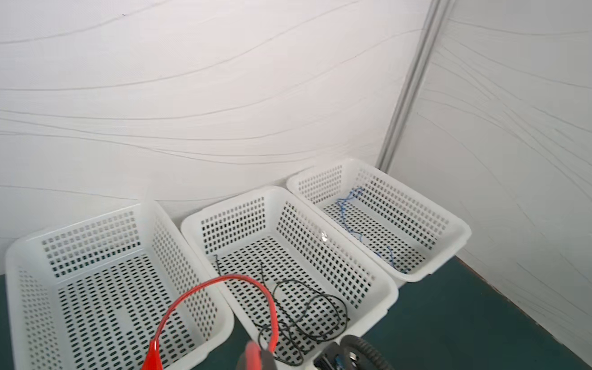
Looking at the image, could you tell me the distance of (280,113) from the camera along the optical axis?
0.692 m

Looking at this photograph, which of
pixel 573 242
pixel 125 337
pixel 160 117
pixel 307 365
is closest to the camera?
pixel 307 365

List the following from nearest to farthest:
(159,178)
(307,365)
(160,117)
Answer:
(307,365)
(160,117)
(159,178)

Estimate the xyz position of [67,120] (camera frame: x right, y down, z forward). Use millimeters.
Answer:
(-382, -102, 461)

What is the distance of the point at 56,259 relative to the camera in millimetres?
502

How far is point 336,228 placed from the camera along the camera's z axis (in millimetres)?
623

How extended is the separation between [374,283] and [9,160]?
65.6 centimetres

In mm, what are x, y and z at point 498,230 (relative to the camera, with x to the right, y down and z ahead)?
(453, 99, 756)

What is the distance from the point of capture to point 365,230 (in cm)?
79.6

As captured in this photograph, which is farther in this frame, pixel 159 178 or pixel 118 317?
pixel 159 178

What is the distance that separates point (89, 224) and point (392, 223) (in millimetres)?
701

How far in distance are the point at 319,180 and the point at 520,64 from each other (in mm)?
456

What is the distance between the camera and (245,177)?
2.394 ft

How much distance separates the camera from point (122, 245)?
0.582 m

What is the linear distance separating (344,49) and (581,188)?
19.87 inches

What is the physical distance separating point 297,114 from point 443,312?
0.493 m

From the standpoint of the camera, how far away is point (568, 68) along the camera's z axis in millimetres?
621

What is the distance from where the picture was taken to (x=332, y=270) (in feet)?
2.033

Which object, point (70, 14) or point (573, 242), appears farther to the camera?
point (573, 242)

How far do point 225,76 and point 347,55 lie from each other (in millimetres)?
289

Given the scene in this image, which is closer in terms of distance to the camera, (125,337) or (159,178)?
(125,337)

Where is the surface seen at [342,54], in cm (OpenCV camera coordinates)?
(9.6, -26.7, 70.0)

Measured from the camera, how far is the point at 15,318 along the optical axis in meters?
0.356
